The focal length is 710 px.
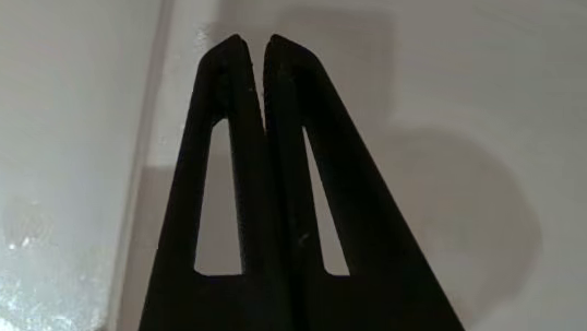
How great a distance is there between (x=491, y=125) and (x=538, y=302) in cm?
8.3

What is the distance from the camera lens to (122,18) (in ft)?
1.017

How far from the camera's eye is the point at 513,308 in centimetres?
34.3

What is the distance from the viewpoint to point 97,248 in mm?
294

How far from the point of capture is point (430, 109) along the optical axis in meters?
0.349

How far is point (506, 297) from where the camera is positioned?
0.343 meters

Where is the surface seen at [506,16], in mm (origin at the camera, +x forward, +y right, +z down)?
(362, 104, -74)

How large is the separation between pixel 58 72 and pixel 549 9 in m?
0.244

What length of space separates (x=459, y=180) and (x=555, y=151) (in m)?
0.050

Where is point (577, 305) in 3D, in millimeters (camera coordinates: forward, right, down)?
(349, 127, 62)

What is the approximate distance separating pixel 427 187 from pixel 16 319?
19.2 centimetres

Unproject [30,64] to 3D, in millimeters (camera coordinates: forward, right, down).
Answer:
(300, -117, -44)

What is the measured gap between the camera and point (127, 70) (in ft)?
1.006

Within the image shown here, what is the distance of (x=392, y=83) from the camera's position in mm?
347

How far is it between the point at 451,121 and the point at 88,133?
0.170 meters

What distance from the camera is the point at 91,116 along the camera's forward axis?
30.1cm

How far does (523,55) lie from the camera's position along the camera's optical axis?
36.1 cm

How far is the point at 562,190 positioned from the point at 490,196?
1.39 inches
